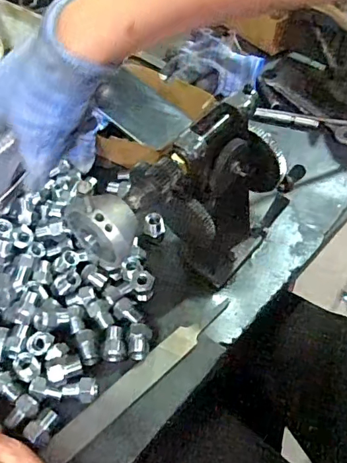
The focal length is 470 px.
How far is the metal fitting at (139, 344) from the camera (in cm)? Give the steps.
Edge pixels: (138, 322), (138, 361)
True span ≈ 3.6 cm
Span in the image = 361 − 322 = 39 px
Depth = focal length × true span ÷ span in the image = 470 × 3.6 ÷ 39 = 43.4 cm
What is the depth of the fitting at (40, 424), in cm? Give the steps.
Edge pixels: (56, 412), (28, 441)
True span ≈ 3.4 cm
Span in the image = √((56 − 28)² + (441 − 412)²) = 40 px
Depth = focal length × true span ÷ span in the image = 470 × 3.4 ÷ 40 = 40.0 cm
